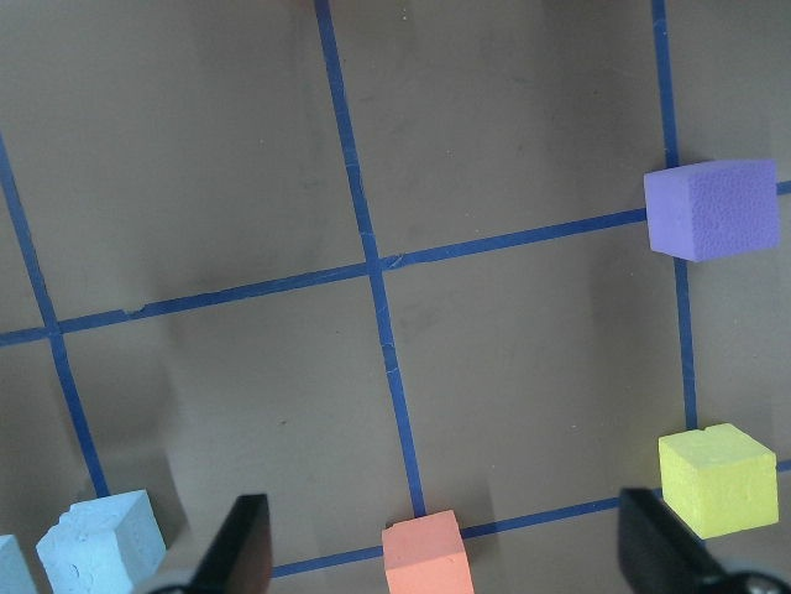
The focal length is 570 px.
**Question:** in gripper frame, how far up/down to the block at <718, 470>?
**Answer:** Down: 3.9 inches.

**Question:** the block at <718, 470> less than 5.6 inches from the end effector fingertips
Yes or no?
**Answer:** No.

